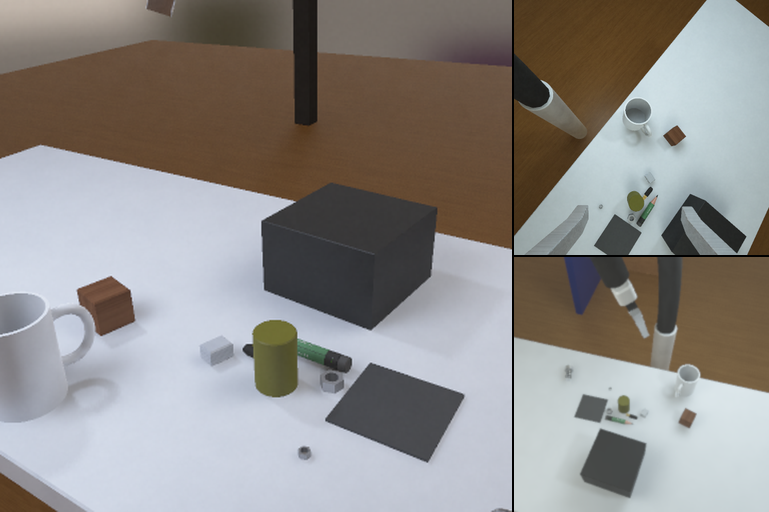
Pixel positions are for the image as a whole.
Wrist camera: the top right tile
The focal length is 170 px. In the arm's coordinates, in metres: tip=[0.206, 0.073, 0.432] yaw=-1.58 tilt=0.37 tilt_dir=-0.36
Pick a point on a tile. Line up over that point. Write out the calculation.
Tile: pixel (618, 239)
Going straight down, the gripper lands at: (620, 177)
Error right in the image ≈ 0.001 m
Error up in the image ≈ -0.161 m
Image right, in the arm's axes = (cos(yaw), sin(yaw)) = (cos(-1.58), sin(-1.58)) = (-0.009, -1.000)
Image up, in the arm's axes = (-sin(yaw), cos(yaw)) = (1.000, -0.009)
Move = error right * image right + error up * image up = 0.001 * (-0.009, -1.000) + (-0.161) * (1.000, -0.009) = (-0.161, 0.000) m
Goal = tip + move = (0.206, 0.073) + (-0.161, 0.000) = (0.045, 0.073) m
Distance to move = sqrt((-0.161)^2 + 0.000^2) = 0.161 m
Lined up before the move (within 0.02 m)? 0.161 >= 0.02, so no
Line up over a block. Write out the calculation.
Block: pixel (649, 177)
Going straight down, the gripper lands at: (620, 177)
Error right in the image ≈ 0.080 m
Error up in the image ≈ 0.000 m
Image right, in the arm's axes = (cos(yaw), sin(yaw)) = (cos(-1.58), sin(-1.58)) = (-0.009, -1.000)
Image up, in the arm's axes = (-sin(yaw), cos(yaw)) = (1.000, -0.009)
Move = error right * image right + error up * image up = 0.080 * (-0.009, -1.000) + 0.000 * (1.000, -0.009) = (-0.001, -0.080) m
Goal = tip + move = (0.206, 0.073) + (-0.001, -0.080) = (0.205, -0.007) m
Distance to move = sqrt((-0.001)^2 + (-0.080)^2) = 0.080 m
Lined up before the move (within 0.02 m)? 0.080 >= 0.02, so no
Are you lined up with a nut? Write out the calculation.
Nut: pixel (633, 219)
Going straight down, the gripper lands at: (620, 177)
Error right in the image ≈ 0.039 m
Error up in the image ≈ -0.112 m
Image right, in the arm's axes = (cos(yaw), sin(yaw)) = (cos(-1.58), sin(-1.58)) = (-0.009, -1.000)
Image up, in the arm's axes = (-sin(yaw), cos(yaw)) = (1.000, -0.009)
Move = error right * image right + error up * image up = 0.039 * (-0.009, -1.000) + (-0.112) * (1.000, -0.009) = (-0.112, -0.038) m
Goal = tip + move = (0.206, 0.073) + (-0.112, -0.038) = (0.094, 0.035) m
Distance to move = sqrt((-0.112)^2 + (-0.038)^2) = 0.118 m
Lined up (within 0.02 m)? 0.118 >= 0.02, so no
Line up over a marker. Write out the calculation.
Marker: pixel (646, 211)
Going straight down, the gripper lands at: (620, 177)
Error right in the image ≈ 0.074 m
Error up in the image ≈ -0.090 m
Image right, in the arm's axes = (cos(yaw), sin(yaw)) = (cos(-1.58), sin(-1.58)) = (-0.009, -1.000)
Image up, in the arm's axes = (-sin(yaw), cos(yaw)) = (1.000, -0.009)
Move = error right * image right + error up * image up = 0.074 * (-0.009, -1.000) + (-0.090) * (1.000, -0.009) = (-0.091, -0.073) m
Goal = tip + move = (0.206, 0.073) + (-0.091, -0.073) = (0.115, 0.000) m
Distance to move = sqrt((-0.091)^2 + (-0.073)^2) = 0.117 m
Lined up before the move (within 0.02 m)? 0.117 >= 0.02, so no
